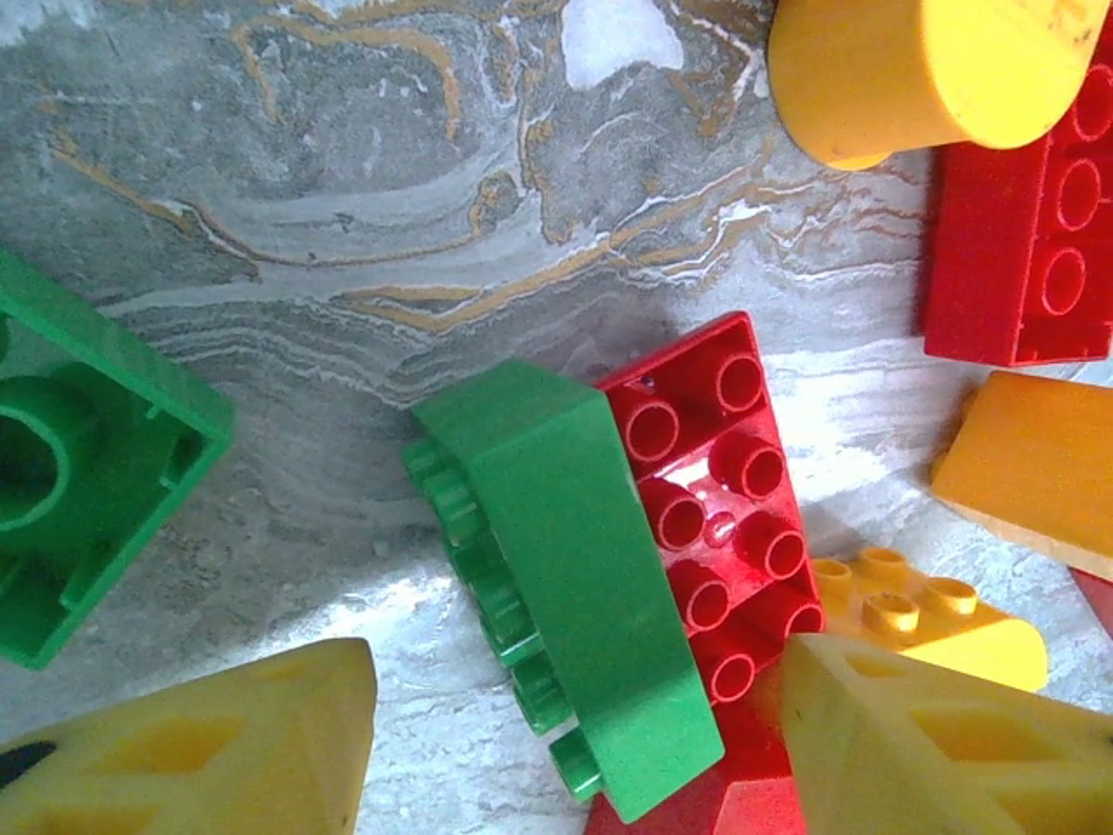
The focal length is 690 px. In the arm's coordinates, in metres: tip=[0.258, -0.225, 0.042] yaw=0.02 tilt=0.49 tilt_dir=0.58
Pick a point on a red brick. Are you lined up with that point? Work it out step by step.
Red brick: pixel (724, 498)
Spot straight below the gripper: (574, 675)
Gap right in the image ≈ 0.031 m
Gap up in the image ≈ 0.017 m
Image right, in the arm's axes = (cos(yaw), sin(yaw)) = (cos(0.02), sin(0.02)) = (1.000, 0.020)
Image up, in the arm's axes = (-sin(yaw), cos(yaw)) = (-0.020, 1.000)
Move = gap right · image right + gap up · image up = 0.031 · (1.000, 0.020) + 0.017 · (-0.020, 1.000) = (0.031, 0.018) m
Target = tip + move = (0.258, -0.225) + (0.031, 0.018) = (0.289, -0.207) m
Distance to move = √(0.031² + 0.018²) = 0.036 m
Lined up (within 0.02 m)? 0.036 ≥ 0.02, so no
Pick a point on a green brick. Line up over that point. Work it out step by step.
Green brick: pixel (566, 583)
Spot straight below the gripper: (574, 675)
Gap right in the image ≈ -0.004 m
Gap up in the image ≈ 0.016 m
Image right, in the arm's axes = (cos(yaw), sin(yaw)) = (cos(0.02), sin(0.02)) = (1.000, 0.020)
Image up, in the arm's axes = (-sin(yaw), cos(yaw)) = (-0.020, 1.000)
Move = gap right · image right + gap up · image up = -0.004 · (1.000, 0.020) + 0.016 · (-0.020, 1.000) = (-0.004, 0.016) m
Target = tip + move = (0.258, -0.225) + (-0.004, 0.016) = (0.254, -0.209) m
Distance to move = √((-0.004)² + 0.016²) = 0.016 m
Lined up before moving (within 0.02 m)? 0.016 < 0.02, so yes
